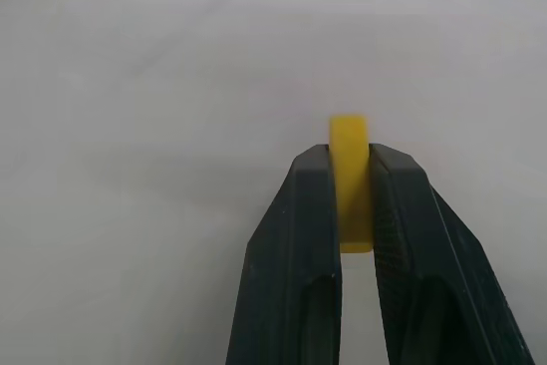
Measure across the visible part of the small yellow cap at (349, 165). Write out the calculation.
Physical size ~ 3.1 cm
Opposite edges: (348, 114), (352, 252)
Size in pixels = sqrt((352 - 348)**2 + (252 - 114)**2) = 138 px
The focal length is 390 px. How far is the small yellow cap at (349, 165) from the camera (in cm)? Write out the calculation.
Distance = focal length * physical size / size in pixels = 390 * 3.1 / 138 = 8.8 cm
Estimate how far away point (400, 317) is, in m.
0.064
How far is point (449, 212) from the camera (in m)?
0.069
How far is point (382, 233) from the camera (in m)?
0.075
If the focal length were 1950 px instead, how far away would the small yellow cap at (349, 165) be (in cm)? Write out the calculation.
Distance = focal length * physical size / size in pixels = 1950 * 3.1 / 138 = 43.8 cm
